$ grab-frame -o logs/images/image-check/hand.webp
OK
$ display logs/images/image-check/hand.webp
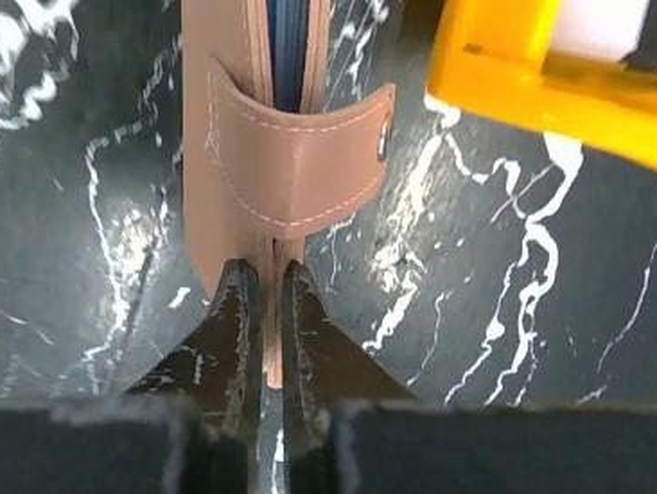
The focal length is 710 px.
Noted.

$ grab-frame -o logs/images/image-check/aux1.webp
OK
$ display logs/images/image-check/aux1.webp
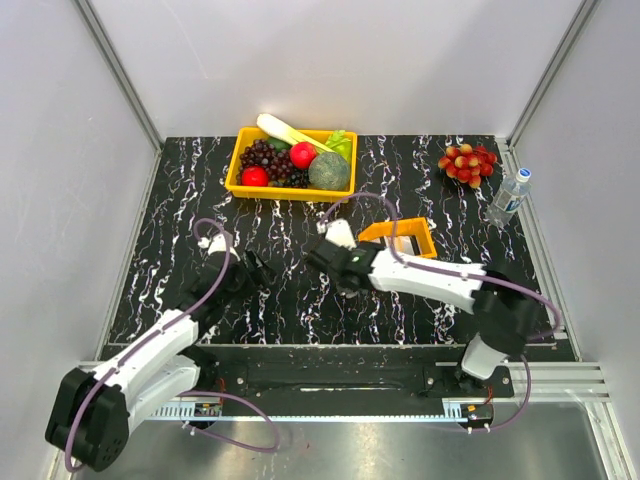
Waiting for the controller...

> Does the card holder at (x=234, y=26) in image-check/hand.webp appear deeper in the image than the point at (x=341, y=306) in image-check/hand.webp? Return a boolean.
False
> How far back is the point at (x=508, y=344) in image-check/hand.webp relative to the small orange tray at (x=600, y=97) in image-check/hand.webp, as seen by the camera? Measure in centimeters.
Something like 9 centimeters.
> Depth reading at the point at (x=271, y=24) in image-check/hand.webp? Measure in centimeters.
Somewhere near 12 centimeters.
